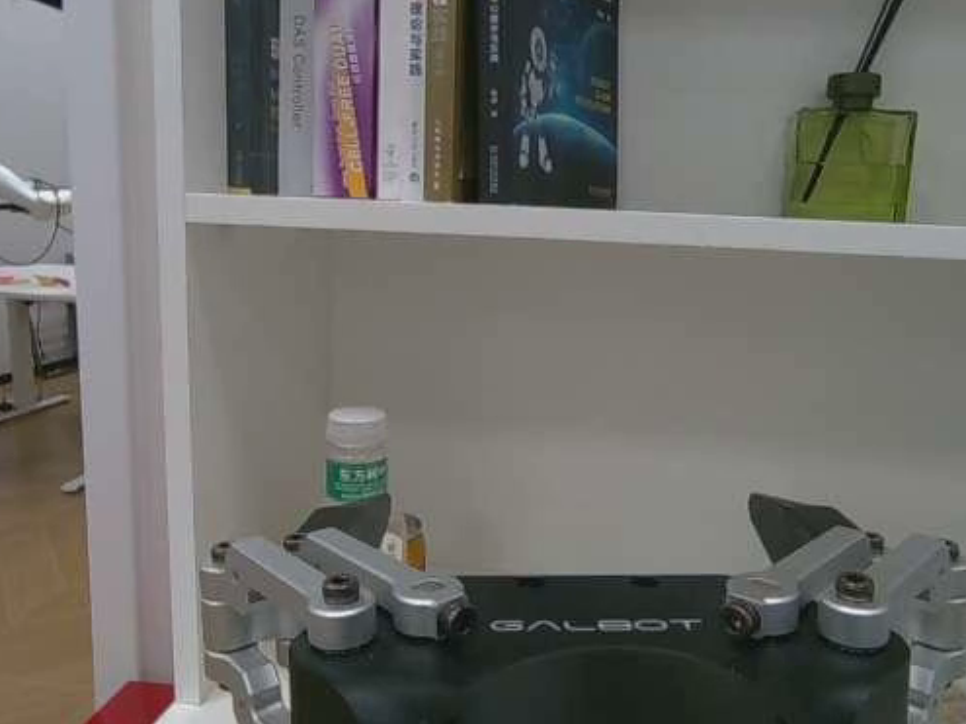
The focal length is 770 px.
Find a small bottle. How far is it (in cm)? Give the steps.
Position in the image: (865, 145)
Endpoints: (791, 141), (911, 152)
Apparent size = sqrt((911 - 791)^2 + (152 - 141)^2) = 121 px
Real size ≈ 9.0 cm
Depth = focal length * real size / apparent size = 770 * 9.0 / 121 = 57.3 cm
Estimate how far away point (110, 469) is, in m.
0.741
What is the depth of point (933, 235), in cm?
40.7
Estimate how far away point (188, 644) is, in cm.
34.7
